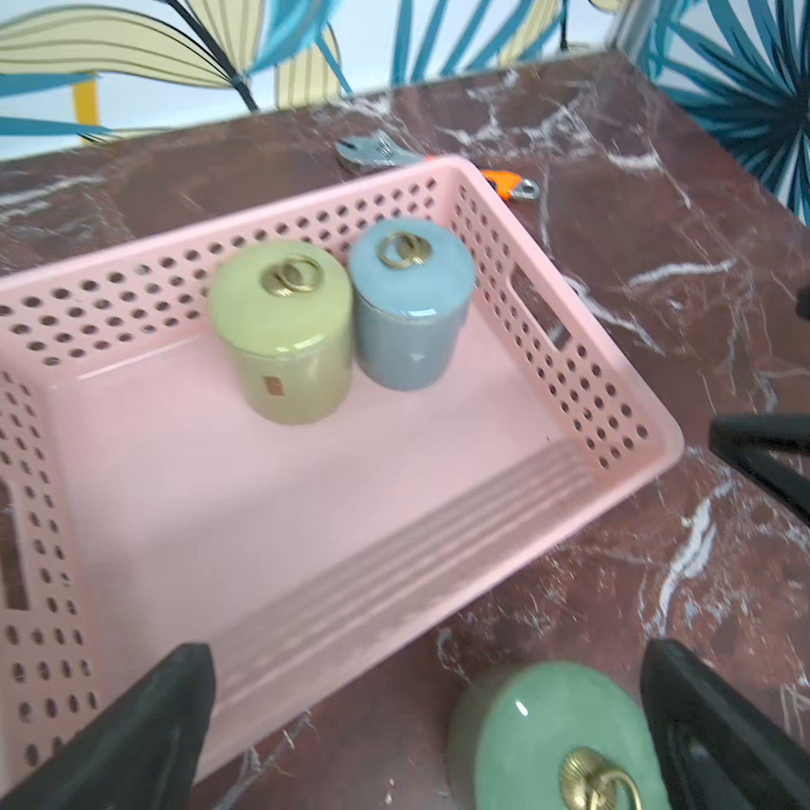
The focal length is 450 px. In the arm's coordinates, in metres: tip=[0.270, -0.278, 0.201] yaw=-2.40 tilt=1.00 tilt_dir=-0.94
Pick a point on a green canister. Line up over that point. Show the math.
Green canister: pixel (543, 730)
Going straight down, the gripper lands at: (373, 672)
Offset right in the picture ~ 0.064 m
Offset up in the picture ~ -0.021 m
Picture right, in the arm's axes = (cos(yaw), sin(yaw)) = (cos(-2.40), sin(-2.40)) = (-0.737, -0.675)
Picture up, in the arm's axes = (-sin(yaw), cos(yaw)) = (0.675, -0.737)
Move = offset right * picture right + offset up * picture up = 0.064 * (-0.737, -0.675) + (-0.021) * (0.675, -0.737) = (-0.061, -0.028) m
New position = tip + move = (0.270, -0.278) + (-0.061, -0.028) = (0.209, -0.306) m
Distance to move = sqrt((-0.061)**2 + (-0.028)**2) = 0.067 m
Lined up to begin with (within 0.02 m)? 0.067 >= 0.02, so no
